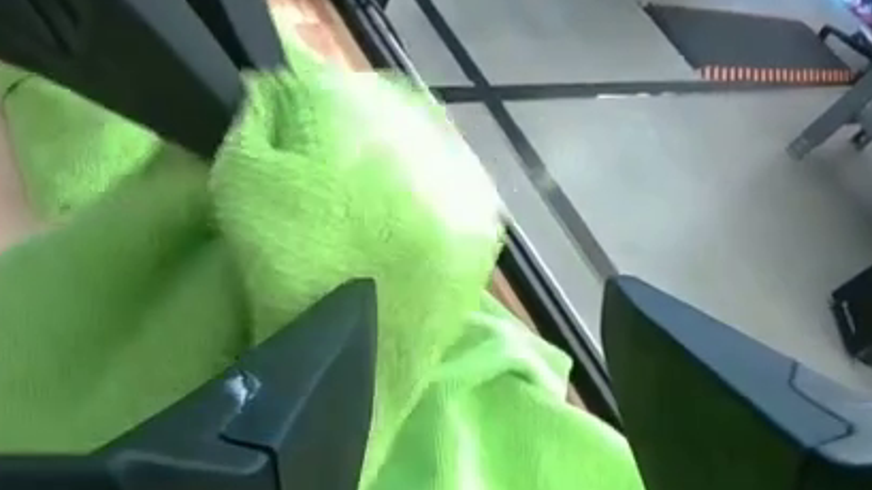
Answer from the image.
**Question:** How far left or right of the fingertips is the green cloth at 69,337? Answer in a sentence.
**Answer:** The arm's lateral step to align the jaws with the green cloth at 69,337 is 9.1 cm to the left.

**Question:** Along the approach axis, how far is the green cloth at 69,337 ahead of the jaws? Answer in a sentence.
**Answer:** Looking down the gripper's axis, the fingertips are behind the green cloth at 69,337 by 3.2 cm.

